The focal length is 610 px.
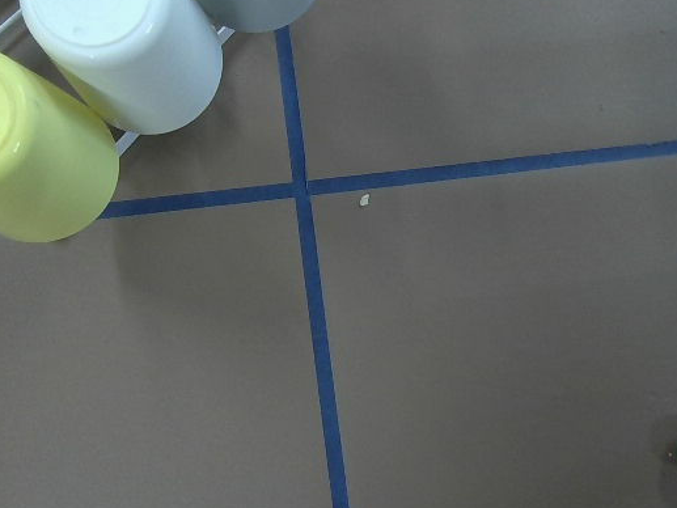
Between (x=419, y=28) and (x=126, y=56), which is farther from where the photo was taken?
(x=419, y=28)

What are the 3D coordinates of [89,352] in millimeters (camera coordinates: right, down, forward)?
(-149, 59, 368)

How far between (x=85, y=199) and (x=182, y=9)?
9.7 centimetres

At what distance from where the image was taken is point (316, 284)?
1.247 ft

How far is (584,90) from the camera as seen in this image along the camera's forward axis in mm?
402

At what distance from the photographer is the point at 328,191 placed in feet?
1.268

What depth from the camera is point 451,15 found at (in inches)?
15.86

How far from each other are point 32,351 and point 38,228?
123 millimetres

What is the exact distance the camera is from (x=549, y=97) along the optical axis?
400 millimetres

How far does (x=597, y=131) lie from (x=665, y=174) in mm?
54

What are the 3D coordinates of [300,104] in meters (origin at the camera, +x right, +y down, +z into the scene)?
(-0.024, -0.096, 0.392)

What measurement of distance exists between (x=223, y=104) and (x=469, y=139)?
0.524 ft

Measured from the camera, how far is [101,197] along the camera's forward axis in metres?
0.295

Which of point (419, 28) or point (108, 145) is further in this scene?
point (419, 28)

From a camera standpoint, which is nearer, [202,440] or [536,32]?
[202,440]

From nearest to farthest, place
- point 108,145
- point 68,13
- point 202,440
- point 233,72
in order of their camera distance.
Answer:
point 68,13 < point 108,145 < point 202,440 < point 233,72

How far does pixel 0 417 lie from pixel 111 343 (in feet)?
0.249

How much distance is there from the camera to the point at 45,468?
36.0 centimetres

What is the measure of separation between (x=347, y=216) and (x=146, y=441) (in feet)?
0.598

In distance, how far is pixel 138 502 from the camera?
361 mm

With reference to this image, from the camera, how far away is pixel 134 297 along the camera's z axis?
373mm

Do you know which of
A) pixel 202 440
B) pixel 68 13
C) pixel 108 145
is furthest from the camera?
pixel 202 440

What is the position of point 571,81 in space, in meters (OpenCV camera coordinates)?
(0.155, -0.115, 0.402)
